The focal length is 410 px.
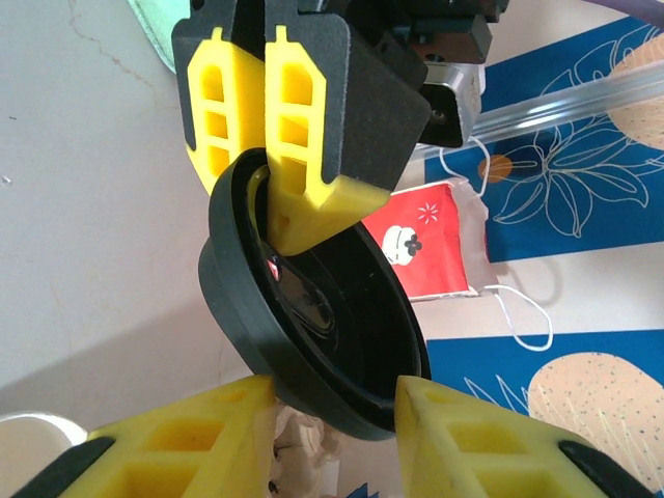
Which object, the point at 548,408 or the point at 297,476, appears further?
the point at 548,408

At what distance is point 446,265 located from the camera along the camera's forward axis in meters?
0.39

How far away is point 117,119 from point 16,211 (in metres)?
0.13

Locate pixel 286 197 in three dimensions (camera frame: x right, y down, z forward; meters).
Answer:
(-0.012, -0.014, 0.114)

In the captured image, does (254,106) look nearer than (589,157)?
Yes

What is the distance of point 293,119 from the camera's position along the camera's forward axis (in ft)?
0.35

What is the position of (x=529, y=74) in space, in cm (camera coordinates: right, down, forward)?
(32.9, -28.8, 66.7)

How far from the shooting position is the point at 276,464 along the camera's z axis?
0.43 m

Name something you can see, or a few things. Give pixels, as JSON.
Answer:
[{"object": "round black lid", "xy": [311, 332]}]

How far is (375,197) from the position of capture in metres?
0.12

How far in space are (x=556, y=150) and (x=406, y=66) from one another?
69.1cm

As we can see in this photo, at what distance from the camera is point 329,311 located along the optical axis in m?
0.14

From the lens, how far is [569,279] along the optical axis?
60.3 centimetres

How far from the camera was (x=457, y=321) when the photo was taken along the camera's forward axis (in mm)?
663

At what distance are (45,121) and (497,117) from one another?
27.25 inches

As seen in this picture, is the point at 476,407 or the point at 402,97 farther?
the point at 402,97

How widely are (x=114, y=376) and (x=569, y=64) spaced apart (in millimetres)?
754

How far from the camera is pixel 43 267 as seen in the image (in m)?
0.31
